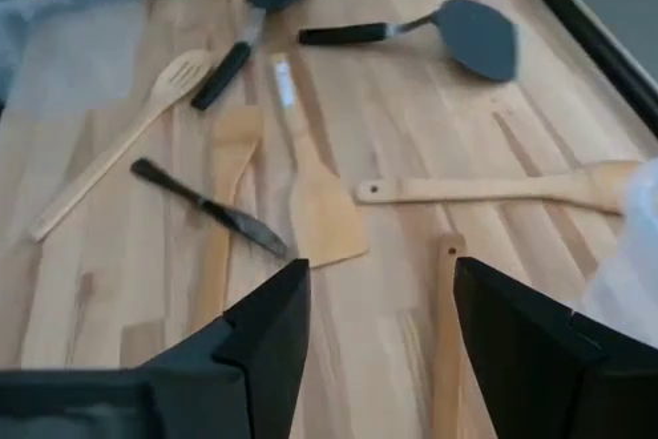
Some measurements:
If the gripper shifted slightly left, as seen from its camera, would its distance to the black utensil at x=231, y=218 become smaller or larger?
Smaller
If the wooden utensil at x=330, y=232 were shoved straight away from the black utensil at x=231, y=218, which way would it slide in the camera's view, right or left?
Right
